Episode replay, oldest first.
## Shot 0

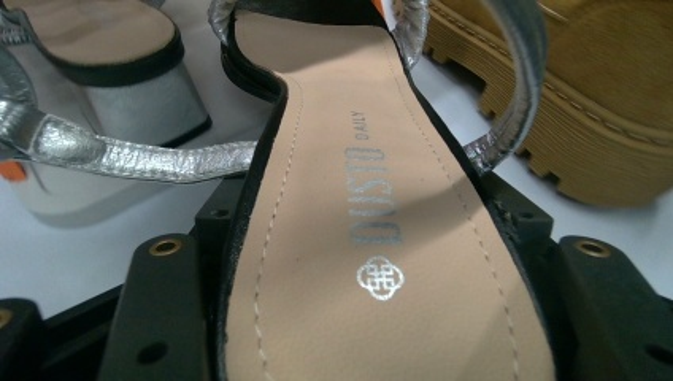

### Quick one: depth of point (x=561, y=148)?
About 181 mm.

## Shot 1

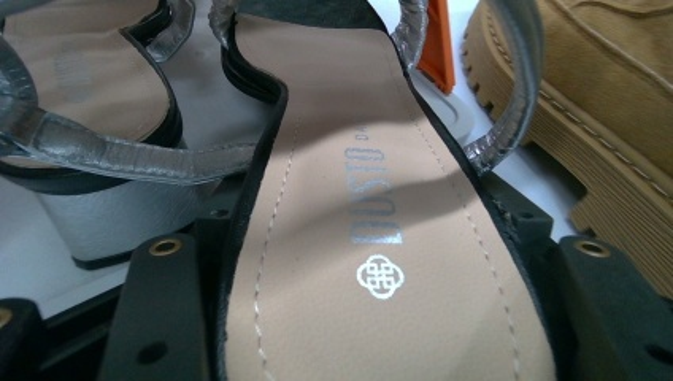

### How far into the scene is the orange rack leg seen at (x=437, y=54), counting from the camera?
About 201 mm.

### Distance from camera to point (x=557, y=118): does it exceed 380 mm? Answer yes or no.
No.

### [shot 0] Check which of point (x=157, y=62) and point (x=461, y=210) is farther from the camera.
Point (x=157, y=62).

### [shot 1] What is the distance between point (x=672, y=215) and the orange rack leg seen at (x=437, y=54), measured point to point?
About 132 mm.

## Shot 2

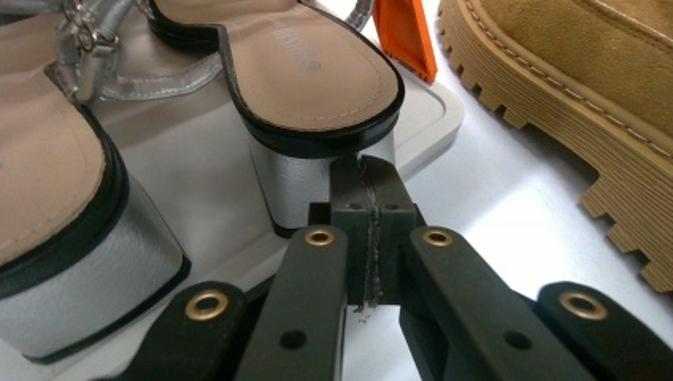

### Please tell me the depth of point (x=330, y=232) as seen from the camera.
About 74 mm.

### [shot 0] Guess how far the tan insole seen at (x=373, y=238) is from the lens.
About 61 mm.

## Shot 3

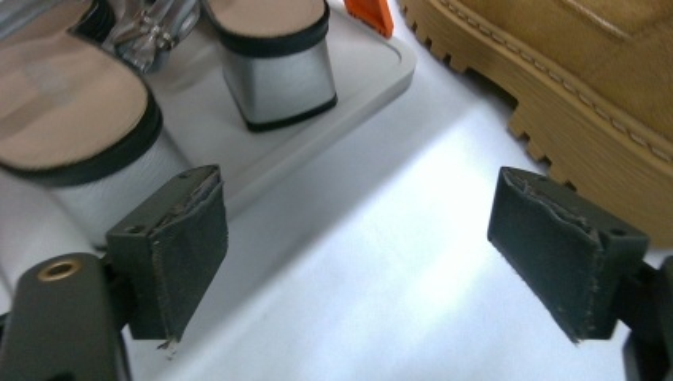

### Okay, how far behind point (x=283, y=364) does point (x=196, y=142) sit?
About 41 mm.

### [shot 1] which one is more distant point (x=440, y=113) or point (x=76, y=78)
Point (x=440, y=113).

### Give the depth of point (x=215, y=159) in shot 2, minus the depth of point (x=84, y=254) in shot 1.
36 mm.

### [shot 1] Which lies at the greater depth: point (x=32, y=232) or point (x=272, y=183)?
Point (x=32, y=232).

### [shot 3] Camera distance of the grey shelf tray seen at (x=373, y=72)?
About 206 mm.

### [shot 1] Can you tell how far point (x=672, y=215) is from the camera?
About 130 mm.

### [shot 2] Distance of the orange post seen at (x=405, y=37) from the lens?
About 185 mm.

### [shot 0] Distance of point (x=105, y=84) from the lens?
About 132 mm.

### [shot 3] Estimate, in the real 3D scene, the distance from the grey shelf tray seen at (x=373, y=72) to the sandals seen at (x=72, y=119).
About 151 mm.

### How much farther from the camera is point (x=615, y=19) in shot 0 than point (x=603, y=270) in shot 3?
88 mm.

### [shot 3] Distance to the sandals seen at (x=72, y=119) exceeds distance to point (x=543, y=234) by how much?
About 37 mm.

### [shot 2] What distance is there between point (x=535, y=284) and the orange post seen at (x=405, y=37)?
About 137 mm.

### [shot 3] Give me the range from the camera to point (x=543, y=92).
About 172 mm.

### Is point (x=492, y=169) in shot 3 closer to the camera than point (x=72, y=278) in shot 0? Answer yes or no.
No.

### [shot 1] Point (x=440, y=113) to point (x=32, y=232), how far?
About 196 mm.

